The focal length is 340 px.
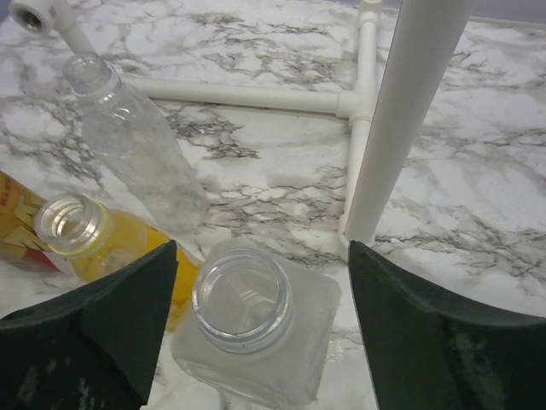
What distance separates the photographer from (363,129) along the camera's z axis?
0.399m

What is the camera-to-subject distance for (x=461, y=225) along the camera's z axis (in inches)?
14.41

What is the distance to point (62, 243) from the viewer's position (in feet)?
0.513

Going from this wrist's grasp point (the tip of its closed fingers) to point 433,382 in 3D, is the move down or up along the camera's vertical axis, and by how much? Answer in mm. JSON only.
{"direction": "down", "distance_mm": 17}

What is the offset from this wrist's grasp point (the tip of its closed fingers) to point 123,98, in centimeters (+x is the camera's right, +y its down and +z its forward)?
(-10.2, -9.6, 8.6)

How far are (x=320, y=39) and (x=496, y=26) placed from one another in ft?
0.878

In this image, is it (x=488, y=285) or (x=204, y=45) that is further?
(x=204, y=45)

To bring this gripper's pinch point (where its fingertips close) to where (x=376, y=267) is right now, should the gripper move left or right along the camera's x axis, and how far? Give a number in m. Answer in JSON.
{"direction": "right", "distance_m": 0.038}

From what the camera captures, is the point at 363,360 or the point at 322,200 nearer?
the point at 363,360

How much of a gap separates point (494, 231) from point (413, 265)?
0.100 m

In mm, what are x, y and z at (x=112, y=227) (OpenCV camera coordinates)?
(-85, 10, 174)

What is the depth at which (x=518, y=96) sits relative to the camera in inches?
17.37

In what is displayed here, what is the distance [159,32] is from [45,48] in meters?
0.196

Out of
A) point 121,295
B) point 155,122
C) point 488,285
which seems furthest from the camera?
point 488,285

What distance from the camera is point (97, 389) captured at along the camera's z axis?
0.084 meters

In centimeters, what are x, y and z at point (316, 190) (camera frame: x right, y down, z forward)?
(4.8, -2.1, 39.9)

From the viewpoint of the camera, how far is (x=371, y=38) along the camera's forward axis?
1.556ft

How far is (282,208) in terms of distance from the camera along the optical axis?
15.38 inches

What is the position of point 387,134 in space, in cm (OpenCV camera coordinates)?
(5.8, -3.8, 17.4)

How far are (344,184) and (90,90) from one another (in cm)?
27.7

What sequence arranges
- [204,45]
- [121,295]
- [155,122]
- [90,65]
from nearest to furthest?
[121,295] → [90,65] → [155,122] → [204,45]

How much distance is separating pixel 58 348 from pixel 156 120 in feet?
0.725

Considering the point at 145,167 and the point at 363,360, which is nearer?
the point at 145,167

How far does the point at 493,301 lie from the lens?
12.91 inches

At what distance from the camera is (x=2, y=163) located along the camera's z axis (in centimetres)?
45.3

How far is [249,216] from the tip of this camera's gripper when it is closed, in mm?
242

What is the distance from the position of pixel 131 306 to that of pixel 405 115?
5.55 inches
